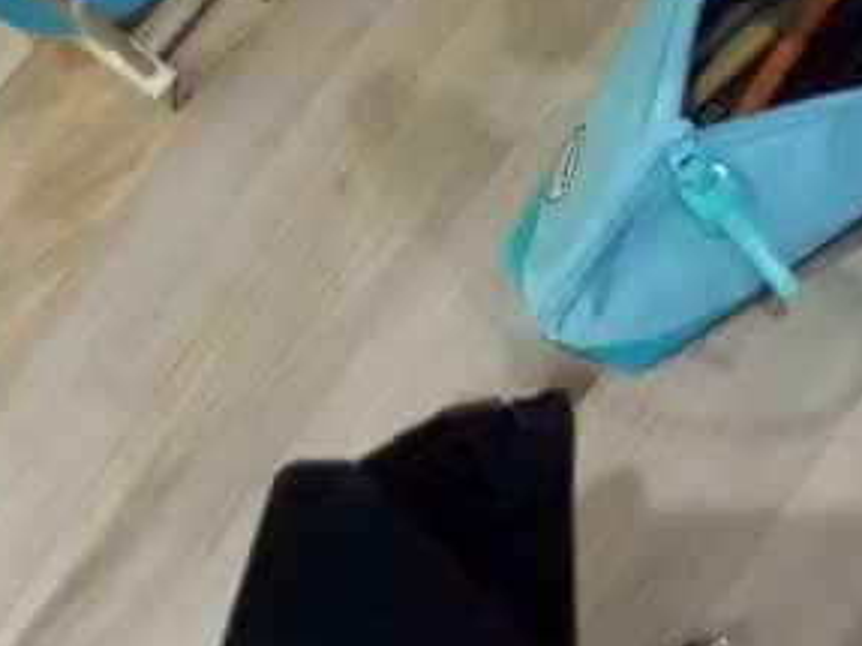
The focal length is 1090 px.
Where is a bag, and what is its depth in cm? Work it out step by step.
Location: (683, 211)
Opposite edges: (641, 5), (852, 223)
Apparent size = sqrt((852 - 641)^2 + (223 - 5)^2) = 303 px
Actual size: about 11.4 cm
Distance from the camera = focal length * actual size / apparent size = 1090 * 11.4 / 303 = 41.0 cm
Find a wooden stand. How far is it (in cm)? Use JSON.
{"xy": [136, 58], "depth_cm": 48.2}
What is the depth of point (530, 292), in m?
0.420
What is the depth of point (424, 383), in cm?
46.0
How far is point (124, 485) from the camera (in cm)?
46.6
